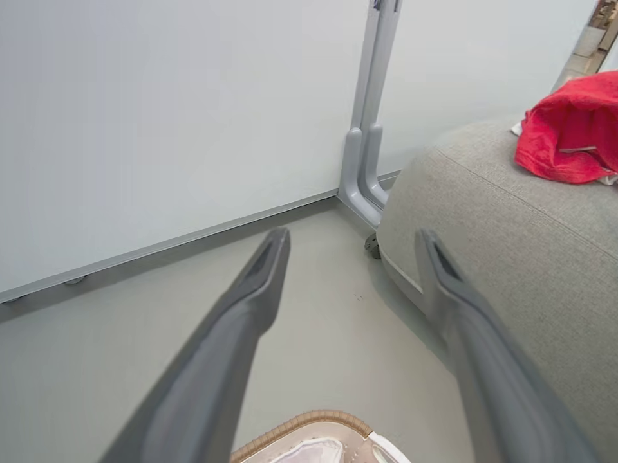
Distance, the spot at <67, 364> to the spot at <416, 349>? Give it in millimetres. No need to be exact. 562
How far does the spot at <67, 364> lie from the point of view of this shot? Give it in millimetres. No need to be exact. 503
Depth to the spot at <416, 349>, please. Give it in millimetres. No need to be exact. 556
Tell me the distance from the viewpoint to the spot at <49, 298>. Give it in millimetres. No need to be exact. 582
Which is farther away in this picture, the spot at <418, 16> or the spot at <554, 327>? spot at <418, 16>
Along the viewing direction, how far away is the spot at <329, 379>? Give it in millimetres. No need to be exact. 510
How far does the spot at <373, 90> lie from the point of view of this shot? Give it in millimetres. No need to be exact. 658
